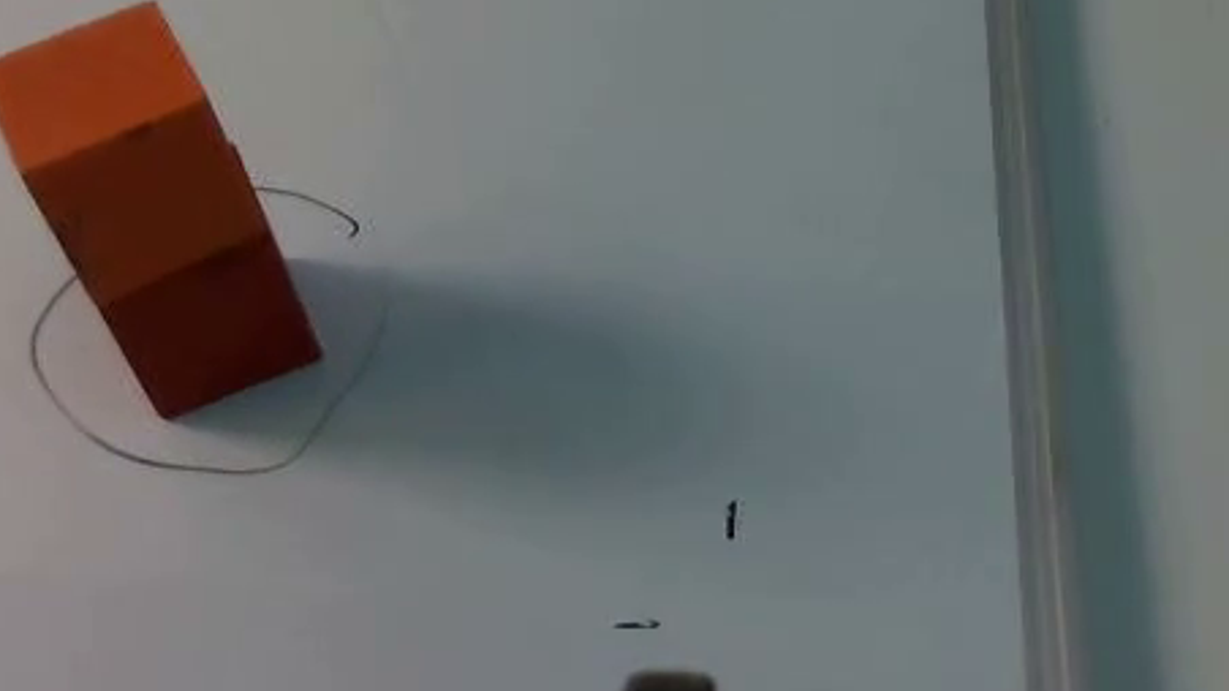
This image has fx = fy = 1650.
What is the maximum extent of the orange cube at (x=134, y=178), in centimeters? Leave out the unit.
11.0
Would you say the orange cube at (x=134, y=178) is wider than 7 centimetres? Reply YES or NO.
NO
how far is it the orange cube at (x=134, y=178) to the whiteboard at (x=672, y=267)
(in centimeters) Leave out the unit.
16.1
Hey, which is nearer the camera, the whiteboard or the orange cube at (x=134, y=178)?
orange cube
